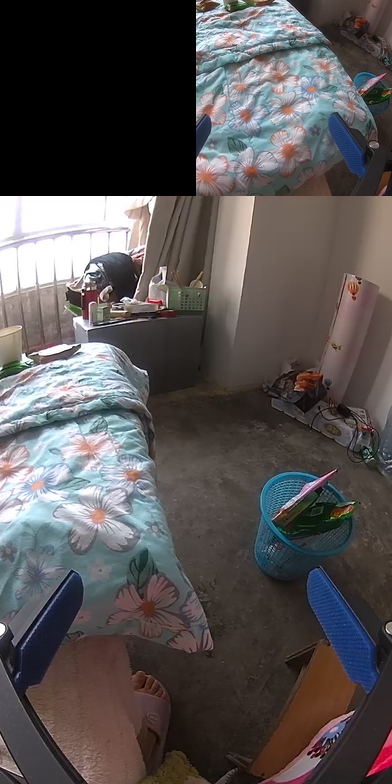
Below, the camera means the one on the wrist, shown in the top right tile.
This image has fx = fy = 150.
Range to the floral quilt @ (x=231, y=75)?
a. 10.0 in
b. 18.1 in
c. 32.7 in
a
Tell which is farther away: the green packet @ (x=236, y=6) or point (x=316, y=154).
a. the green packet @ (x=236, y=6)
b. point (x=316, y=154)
a
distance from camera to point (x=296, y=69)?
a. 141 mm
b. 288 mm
b
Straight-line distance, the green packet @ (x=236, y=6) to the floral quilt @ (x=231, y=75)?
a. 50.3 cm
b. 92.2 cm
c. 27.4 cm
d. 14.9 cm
c
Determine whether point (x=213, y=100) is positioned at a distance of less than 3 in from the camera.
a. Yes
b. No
b
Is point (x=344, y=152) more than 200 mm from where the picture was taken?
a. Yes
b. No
b
